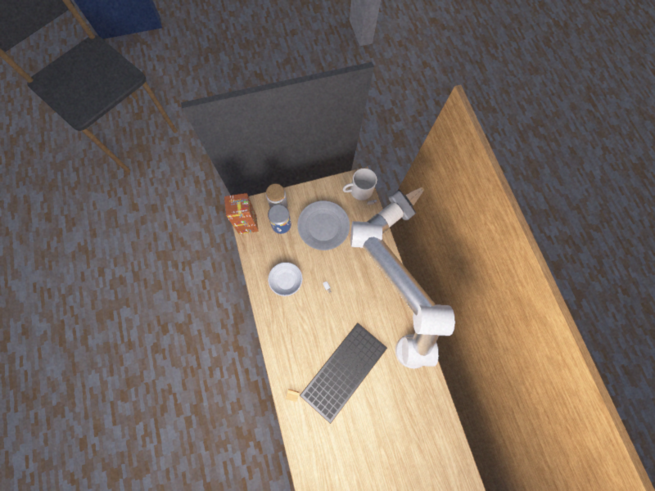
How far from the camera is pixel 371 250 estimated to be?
1043 millimetres

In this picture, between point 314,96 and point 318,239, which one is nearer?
point 314,96

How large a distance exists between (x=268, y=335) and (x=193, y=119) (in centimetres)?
72.4

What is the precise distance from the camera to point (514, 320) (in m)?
1.05

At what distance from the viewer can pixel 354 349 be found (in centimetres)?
114.0

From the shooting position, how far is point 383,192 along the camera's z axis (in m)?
2.12

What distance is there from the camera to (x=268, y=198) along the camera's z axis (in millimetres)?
1162

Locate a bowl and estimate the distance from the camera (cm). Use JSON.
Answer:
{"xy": [285, 279], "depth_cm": 120.5}

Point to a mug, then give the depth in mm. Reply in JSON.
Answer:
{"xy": [363, 182], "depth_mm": 1322}

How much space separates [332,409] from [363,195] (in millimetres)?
739

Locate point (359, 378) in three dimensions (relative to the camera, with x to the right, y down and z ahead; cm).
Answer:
(10.6, 43.4, 111.2)

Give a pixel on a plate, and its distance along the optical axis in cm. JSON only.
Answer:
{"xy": [323, 225], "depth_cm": 126.7}

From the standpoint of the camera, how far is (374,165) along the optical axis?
7.127 feet

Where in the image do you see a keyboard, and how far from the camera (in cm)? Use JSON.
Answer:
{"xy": [343, 372], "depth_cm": 111.8}

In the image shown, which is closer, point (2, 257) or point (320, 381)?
point (320, 381)

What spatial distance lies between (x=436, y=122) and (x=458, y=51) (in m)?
1.69

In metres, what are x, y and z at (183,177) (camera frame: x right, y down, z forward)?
(-0.884, -0.415, 2.096)

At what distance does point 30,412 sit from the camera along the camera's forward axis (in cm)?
171.0

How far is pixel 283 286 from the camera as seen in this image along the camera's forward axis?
3.929ft

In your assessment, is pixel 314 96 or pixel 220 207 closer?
pixel 314 96

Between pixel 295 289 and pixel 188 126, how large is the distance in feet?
5.17
